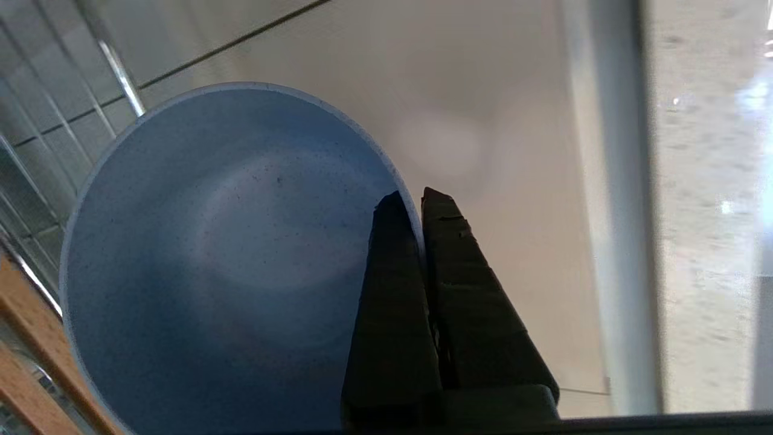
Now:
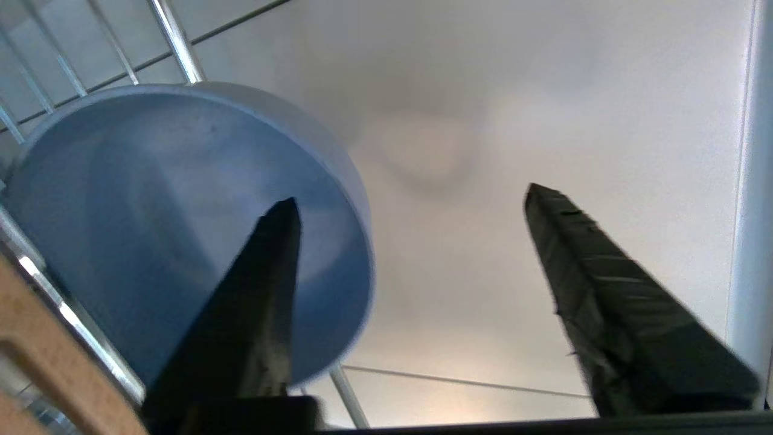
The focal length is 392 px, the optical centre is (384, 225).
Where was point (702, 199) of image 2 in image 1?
[551, 204]
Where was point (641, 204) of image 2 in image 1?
[508, 209]
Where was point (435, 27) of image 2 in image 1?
[339, 69]
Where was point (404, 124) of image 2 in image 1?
hidden
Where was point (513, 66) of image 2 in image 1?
[398, 99]
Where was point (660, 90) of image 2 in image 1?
[504, 118]
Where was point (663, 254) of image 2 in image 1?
[532, 250]
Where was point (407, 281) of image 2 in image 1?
hidden
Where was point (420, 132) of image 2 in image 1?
hidden
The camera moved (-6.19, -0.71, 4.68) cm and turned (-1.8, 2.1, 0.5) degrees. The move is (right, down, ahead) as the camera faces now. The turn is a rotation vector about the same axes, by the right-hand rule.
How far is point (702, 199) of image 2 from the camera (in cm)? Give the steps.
In image 1: (551, 204)
Lens distortion: small
With the camera's turn undone = (551, 204) rotated by (1.8, -2.1, -0.5) degrees = (534, 191)
Parallax in x = 534 - 702 = -168 px
Pixels from centre = 534 - 384 = 150 px
Depth = (focal length * move right - pixels from centre * move ahead) / parallax = (392 * (-6.19) - 150 * 4.68) / (-168) = (-2426.48 - 702) / (-168) = -3128.48 / (-168) = 18.6 cm
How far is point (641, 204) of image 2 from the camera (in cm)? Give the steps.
In image 1: (508, 209)
Lens distortion: small
With the camera's turn undone = (508, 209) rotated by (1.8, -2.1, -0.5) degrees = (492, 196)
Parallax in x = 492 - 641 = -149 px
Pixels from centre = 492 - 384 = 108 px
Depth = (focal length * move right - pixels from centre * move ahead) / parallax = (392 * (-6.19) - 108 * 4.68) / (-149) = (-2426.48 - 505.44) / (-149) = -2931.92 / (-149) = 19.7 cm
